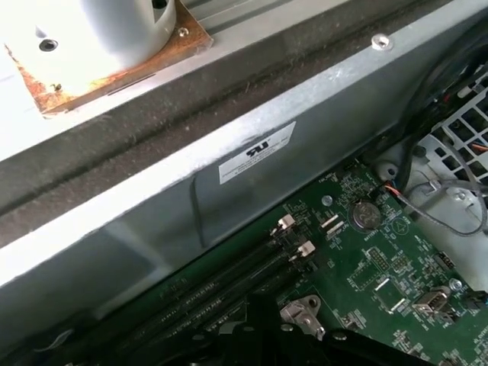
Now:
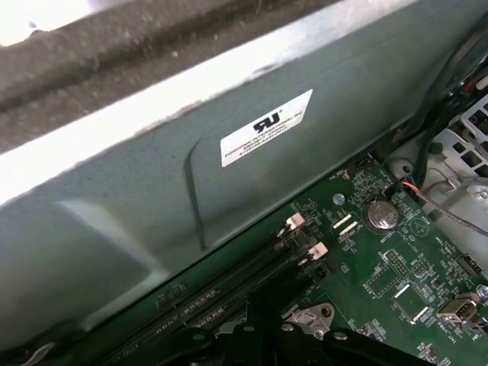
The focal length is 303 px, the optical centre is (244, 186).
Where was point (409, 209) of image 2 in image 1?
[392, 209]
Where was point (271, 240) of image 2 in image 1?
[264, 238]
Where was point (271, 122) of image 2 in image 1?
[261, 148]
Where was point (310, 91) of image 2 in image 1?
[294, 122]
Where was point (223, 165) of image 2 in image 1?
[221, 182]
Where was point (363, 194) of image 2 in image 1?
[349, 195]
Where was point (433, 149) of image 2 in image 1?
[418, 152]
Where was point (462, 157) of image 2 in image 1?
[443, 161]
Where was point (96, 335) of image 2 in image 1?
[108, 322]
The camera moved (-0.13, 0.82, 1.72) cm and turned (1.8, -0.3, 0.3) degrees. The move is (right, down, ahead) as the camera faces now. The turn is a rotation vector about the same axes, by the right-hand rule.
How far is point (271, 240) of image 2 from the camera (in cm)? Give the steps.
In image 1: (264, 238)
Lens distortion: small
With the camera's turn undone = (264, 238) rotated by (-1.8, 0.3, -0.3) degrees = (266, 248)
Shift in y = 248 - 240 = 8 px, too small to triangulate
Estimated depth ≈ 17.9 cm
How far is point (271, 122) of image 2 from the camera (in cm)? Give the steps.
In image 1: (261, 148)
Lens distortion: small
With the camera's turn undone = (261, 148) rotated by (-1.8, 0.3, -0.3) degrees = (262, 158)
Shift in y = 158 - 122 = 36 px
Pixels from centre = 158 - 186 = -28 px
Depth = (focal length * move down - pixels from centre * move ahead) / shift = (303 * 0.82 - (-28) * 1.72) / 36 = (248.46 - (-48.16)) / 36 = 296.62 / 36 = 8.2 cm
